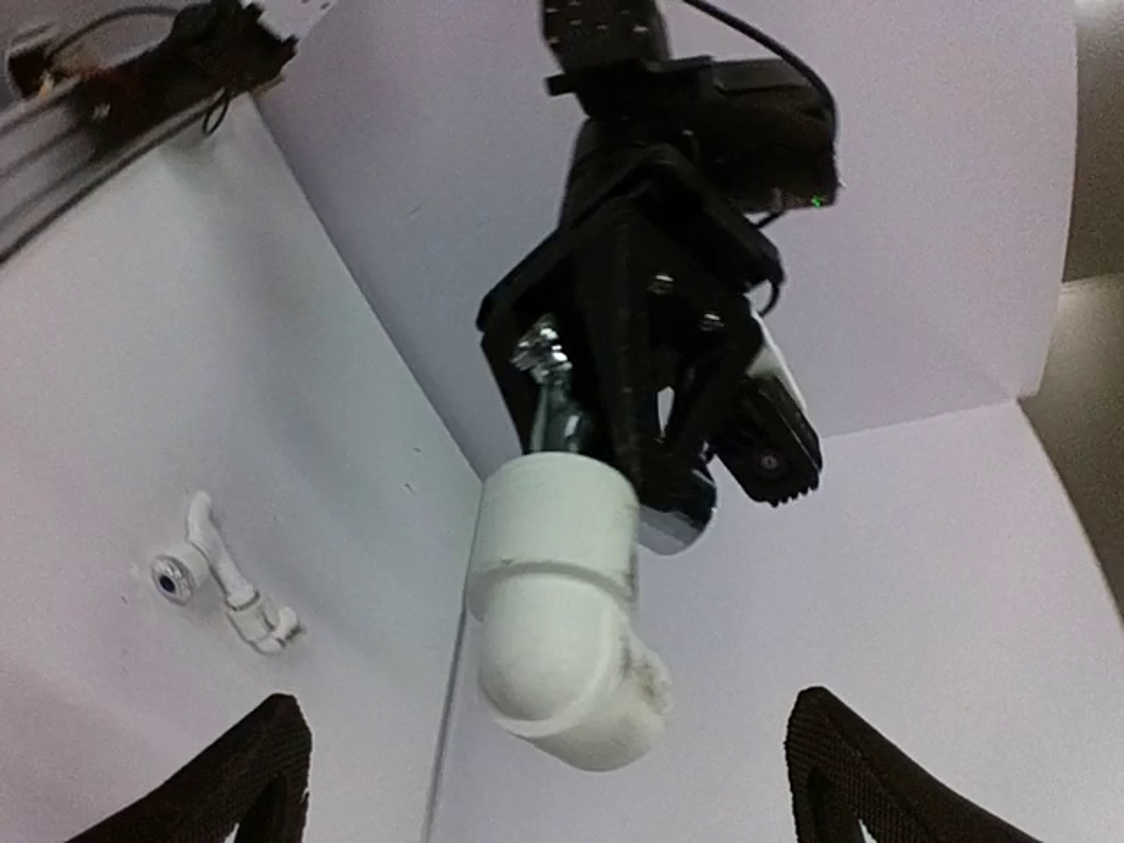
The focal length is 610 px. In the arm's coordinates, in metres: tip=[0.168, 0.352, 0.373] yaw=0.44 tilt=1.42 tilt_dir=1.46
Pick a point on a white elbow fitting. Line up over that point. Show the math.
White elbow fitting: pixel (559, 608)
Where the gripper would land: (562, 725)
Offset right in the image ≈ -0.004 m
Offset up in the image ≈ 0.020 m
Image right, in the arm's axes = (cos(yaw), sin(yaw)) = (cos(0.44), sin(0.44)) = (0.905, 0.426)
Image up, in the arm's axes = (-sin(yaw), cos(yaw)) = (-0.426, 0.905)
Move = offset right × image right + offset up × image up = -0.004 × (0.905, 0.426) + 0.020 × (-0.426, 0.905) = (-0.012, 0.016) m
Goal = tip + move = (0.168, 0.352) + (-0.012, 0.016) = (0.156, 0.368) m
Distance to move = √((-0.012)² + 0.016²) = 0.02000 m
Lined up before moving (within 0.02 m)? 0.02000 ≥ 0.02, so no
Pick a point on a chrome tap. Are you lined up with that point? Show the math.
Chrome tap: pixel (555, 401)
Where the gripper would land: (562, 725)
Offset right in the image ≈ 0.030 m
Offset up in the image ≈ 0.085 m
Image right, in the arm's axes = (cos(yaw), sin(yaw)) = (cos(0.44), sin(0.44)) = (0.905, 0.426)
Image up, in the arm's axes = (-sin(yaw), cos(yaw)) = (-0.426, 0.905)
Move = offset right × image right + offset up × image up = 0.030 × (0.905, 0.426) + 0.085 × (-0.426, 0.905) = (-0.009, 0.090) m
Goal = tip + move = (0.168, 0.352) + (-0.009, 0.090) = (0.159, 0.442) m
Distance to move = √((-0.009)² + 0.090²) = 0.090 m
Lined up (within 0.02 m)? 0.090 ≥ 0.02, so no
